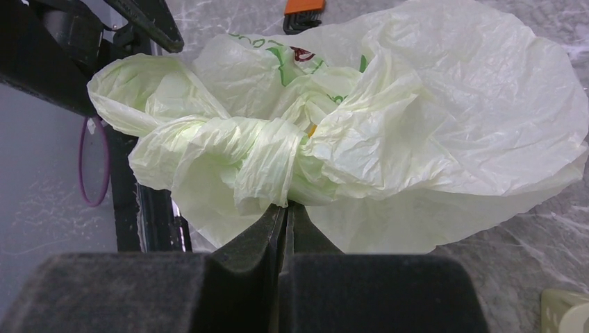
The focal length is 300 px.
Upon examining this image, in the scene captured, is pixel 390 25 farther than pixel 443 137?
Yes

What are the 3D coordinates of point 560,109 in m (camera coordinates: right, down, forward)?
(0.126, -0.027, 0.144)

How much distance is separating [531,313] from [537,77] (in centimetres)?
19.7

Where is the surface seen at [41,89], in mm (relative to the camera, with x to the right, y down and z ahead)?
(-132, -39, 153)

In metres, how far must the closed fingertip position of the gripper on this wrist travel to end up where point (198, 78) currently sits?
0.080

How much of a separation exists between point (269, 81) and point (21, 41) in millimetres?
130

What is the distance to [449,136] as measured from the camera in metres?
0.141

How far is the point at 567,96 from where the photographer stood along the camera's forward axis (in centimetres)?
14.6

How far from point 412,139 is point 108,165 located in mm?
475

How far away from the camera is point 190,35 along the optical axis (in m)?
0.443

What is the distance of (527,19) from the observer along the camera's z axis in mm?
275

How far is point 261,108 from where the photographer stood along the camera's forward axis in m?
0.184

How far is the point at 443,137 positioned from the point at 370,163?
4.7 centimetres

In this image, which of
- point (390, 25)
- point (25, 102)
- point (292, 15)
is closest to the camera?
point (390, 25)

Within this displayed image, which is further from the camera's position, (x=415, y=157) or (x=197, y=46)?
(x=197, y=46)

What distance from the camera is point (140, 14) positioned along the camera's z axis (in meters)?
0.132

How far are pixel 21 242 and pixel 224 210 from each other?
23.55 inches

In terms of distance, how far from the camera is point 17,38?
154 mm

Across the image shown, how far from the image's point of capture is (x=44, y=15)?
1.096 ft

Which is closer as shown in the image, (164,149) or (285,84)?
(164,149)

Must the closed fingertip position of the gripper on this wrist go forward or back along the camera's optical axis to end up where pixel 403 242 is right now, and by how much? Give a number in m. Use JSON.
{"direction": "forward", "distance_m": 0.021}

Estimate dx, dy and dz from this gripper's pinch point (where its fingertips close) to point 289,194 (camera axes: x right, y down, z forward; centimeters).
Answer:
(0.2, -0.6, -2.2)

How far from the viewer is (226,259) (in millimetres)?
73

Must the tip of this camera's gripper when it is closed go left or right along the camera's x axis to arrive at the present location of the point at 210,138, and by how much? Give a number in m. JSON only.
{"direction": "left", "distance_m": 0.030}

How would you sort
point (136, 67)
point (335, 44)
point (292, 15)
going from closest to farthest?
point (136, 67) < point (335, 44) < point (292, 15)

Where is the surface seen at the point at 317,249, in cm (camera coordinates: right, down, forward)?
(0.5, 2.3, 8.1)

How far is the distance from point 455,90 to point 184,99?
14.2 centimetres
